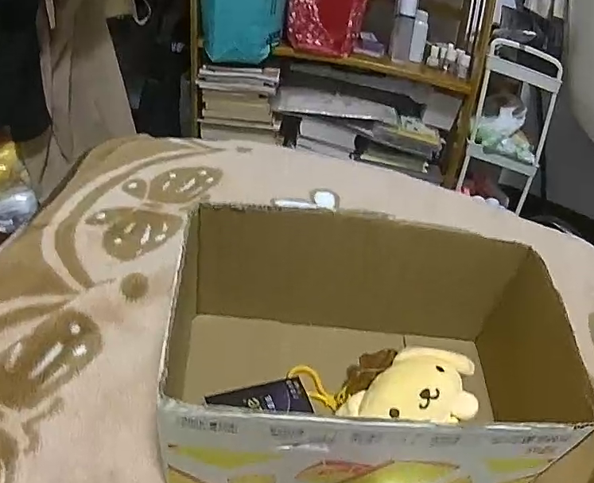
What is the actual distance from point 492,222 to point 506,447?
1.384 feet

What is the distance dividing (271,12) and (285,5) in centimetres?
4.8

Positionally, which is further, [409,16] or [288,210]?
[409,16]

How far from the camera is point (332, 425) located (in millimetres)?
204

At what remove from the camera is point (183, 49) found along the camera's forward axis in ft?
3.891

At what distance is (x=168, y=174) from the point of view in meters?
0.586

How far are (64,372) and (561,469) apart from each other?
1.310 ft

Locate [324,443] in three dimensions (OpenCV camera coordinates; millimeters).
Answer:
(16, 93, 218)

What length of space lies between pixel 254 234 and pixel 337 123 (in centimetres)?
99.0

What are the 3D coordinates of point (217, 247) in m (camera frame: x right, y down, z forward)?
(-0.052, 0.003, 0.323)

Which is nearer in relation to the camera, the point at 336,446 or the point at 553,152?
the point at 336,446

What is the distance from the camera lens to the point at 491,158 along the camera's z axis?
117.1cm

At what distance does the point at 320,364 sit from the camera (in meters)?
0.355

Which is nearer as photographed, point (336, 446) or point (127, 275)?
point (336, 446)

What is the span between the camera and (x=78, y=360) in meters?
0.331

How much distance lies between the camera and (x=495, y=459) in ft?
0.801

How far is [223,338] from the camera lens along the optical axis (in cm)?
35.5
